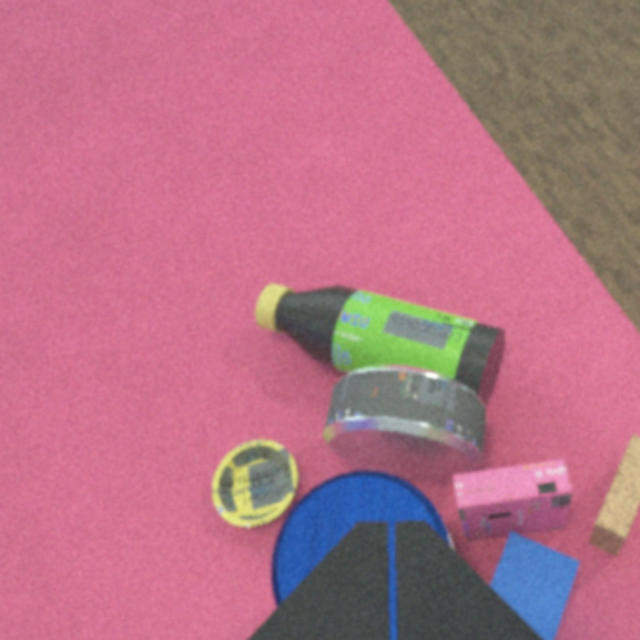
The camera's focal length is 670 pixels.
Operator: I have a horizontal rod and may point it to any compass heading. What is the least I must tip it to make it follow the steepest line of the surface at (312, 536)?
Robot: 0 degrees.
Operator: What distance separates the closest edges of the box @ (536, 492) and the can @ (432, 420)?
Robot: 0.012 m.
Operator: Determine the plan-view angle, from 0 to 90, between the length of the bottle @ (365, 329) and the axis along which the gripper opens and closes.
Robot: 24 degrees.
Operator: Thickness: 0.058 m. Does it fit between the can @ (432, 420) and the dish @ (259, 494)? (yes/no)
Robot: No.
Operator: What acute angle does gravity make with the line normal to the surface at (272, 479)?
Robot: 0 degrees.
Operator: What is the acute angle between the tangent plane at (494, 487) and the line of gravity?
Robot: 90 degrees.
